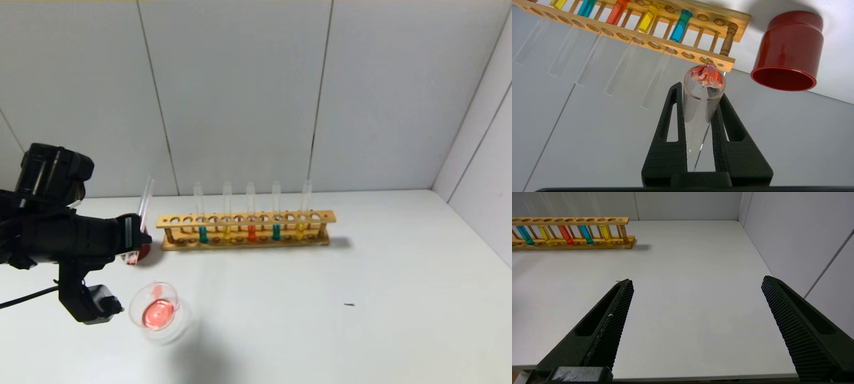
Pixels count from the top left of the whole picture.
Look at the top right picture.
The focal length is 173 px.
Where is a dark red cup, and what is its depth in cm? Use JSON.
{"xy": [788, 50], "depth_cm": 21.3}
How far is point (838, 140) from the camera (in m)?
0.422
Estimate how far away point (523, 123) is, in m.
0.484
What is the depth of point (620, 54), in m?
0.506
